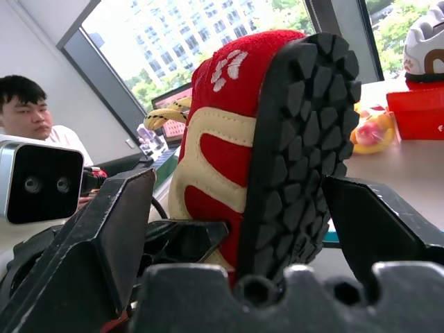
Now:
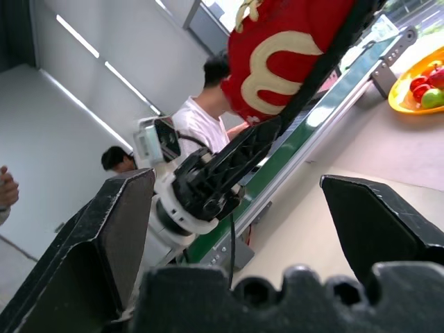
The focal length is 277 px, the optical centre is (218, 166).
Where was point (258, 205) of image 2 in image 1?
hidden
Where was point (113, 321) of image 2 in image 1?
on the gripper
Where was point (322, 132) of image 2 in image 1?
hidden
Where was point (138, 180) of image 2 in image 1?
on the gripper
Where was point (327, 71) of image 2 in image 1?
moved
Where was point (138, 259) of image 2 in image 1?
on the gripper
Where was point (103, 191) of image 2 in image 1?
on the gripper
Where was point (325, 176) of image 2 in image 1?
on the gripper
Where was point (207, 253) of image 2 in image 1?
hidden
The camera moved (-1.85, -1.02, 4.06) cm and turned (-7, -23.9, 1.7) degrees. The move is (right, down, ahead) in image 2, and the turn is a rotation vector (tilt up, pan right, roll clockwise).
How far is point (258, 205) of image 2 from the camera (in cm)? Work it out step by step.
Match in image 1: hidden, so can't triangulate
Depth: about 49.7 cm
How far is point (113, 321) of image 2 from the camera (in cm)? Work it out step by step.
Match in image 1: it moves with the camera, so can't triangulate
Depth: about 6.8 cm
